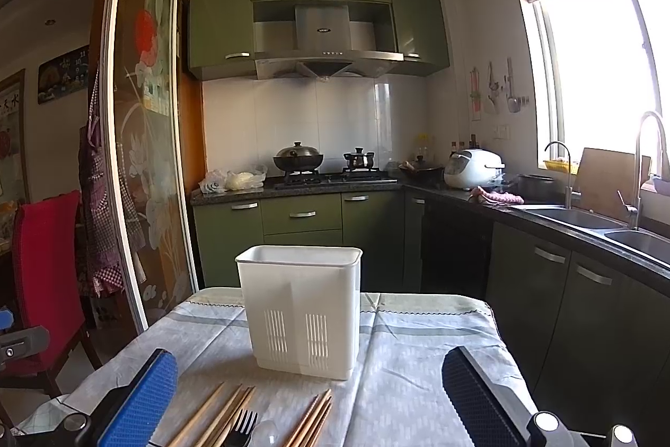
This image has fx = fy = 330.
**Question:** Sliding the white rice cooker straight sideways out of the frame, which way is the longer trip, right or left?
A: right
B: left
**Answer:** B: left

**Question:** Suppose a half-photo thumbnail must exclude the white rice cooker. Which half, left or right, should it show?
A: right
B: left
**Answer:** B: left

